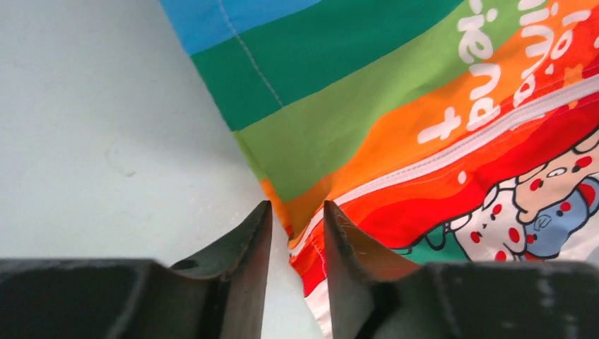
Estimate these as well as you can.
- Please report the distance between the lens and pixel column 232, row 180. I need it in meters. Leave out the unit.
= 0.164
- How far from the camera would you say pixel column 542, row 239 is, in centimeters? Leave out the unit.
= 26.4
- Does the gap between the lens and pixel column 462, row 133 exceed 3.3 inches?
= Yes
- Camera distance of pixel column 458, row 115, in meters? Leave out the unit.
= 0.183
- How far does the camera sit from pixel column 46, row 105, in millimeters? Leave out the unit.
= 120
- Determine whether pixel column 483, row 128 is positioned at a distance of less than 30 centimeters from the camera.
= Yes
